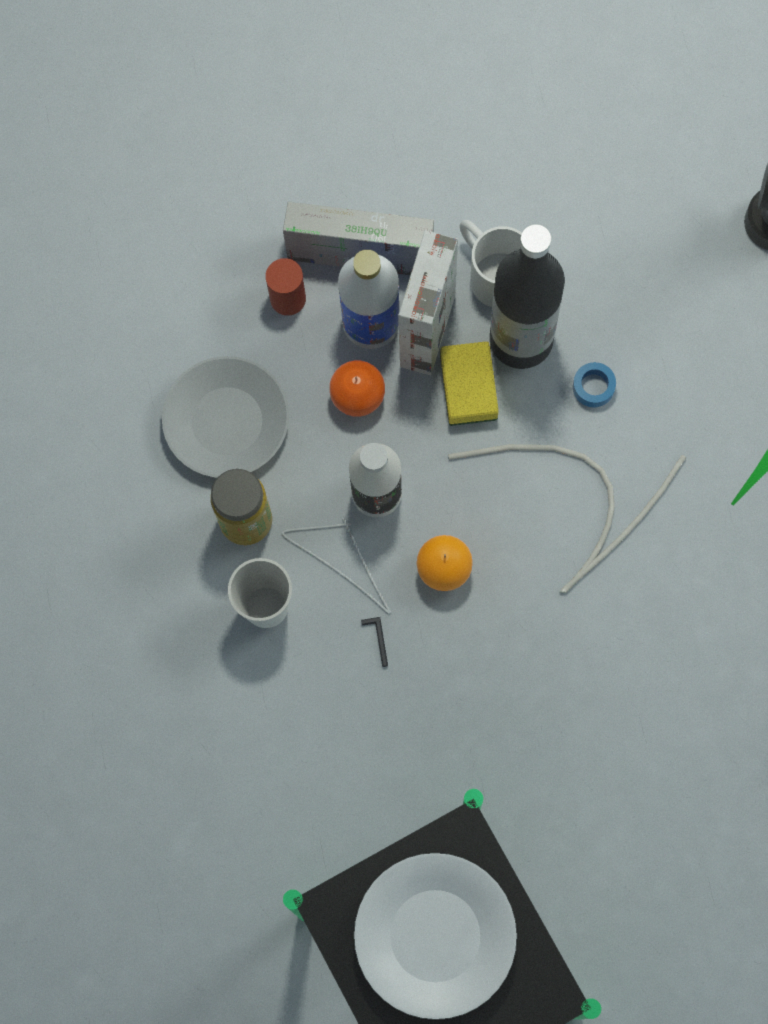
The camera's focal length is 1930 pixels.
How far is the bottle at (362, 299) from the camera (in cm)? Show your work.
True size ~ 6.6 cm
Edges: (340, 300), (398, 298)
Size in the image = sqrt((398 - 340)**2 + (300 - 298)**2) = 58 px
Depth = focal length * true size / size in the image = 1930 * 6.6 / 58 = 219.6 cm
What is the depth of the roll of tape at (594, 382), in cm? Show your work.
True size ~ 5.3 cm
Edges: (594, 362), (594, 406)
Size in the image = 406 - 362 = 44 px
Depth = focal length * true size / size in the image = 1930 * 5.3 / 44 = 232.5 cm
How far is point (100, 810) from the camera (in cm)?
214.9
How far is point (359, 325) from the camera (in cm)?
221.2
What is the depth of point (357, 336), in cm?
225.2
